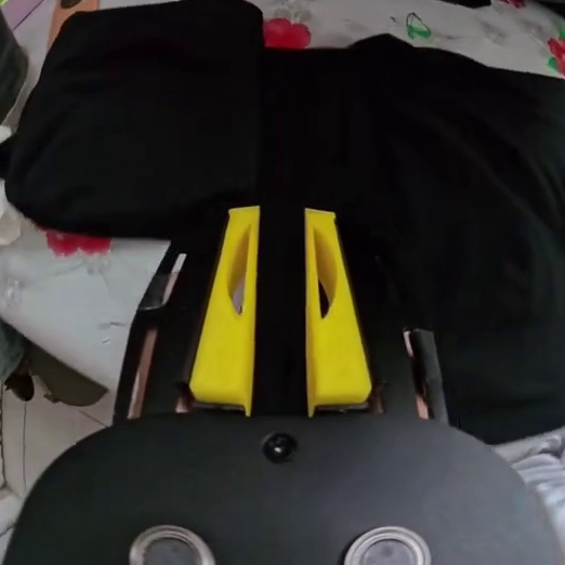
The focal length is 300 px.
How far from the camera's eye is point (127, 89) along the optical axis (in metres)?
0.21

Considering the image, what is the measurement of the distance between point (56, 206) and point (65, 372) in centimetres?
59.0

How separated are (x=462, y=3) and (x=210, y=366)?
0.48 metres

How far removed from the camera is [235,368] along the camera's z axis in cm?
7.2

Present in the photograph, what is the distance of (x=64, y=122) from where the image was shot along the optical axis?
0.20 metres

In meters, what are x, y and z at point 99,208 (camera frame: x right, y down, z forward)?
(-0.143, -0.051, 0.206)

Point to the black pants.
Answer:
(435, 202)

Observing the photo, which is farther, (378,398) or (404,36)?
(404,36)

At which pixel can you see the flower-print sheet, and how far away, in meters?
[79, 289], 0.227 meters

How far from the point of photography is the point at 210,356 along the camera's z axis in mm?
73

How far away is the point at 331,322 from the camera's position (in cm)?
8.1

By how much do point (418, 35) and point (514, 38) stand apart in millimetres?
171

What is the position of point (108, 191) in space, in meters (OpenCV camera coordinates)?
(-0.136, -0.065, 0.208)

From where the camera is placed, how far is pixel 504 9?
24.6cm

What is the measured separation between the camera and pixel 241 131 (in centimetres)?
21.9

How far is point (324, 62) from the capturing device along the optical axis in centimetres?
22.5

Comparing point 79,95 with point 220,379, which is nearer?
point 220,379
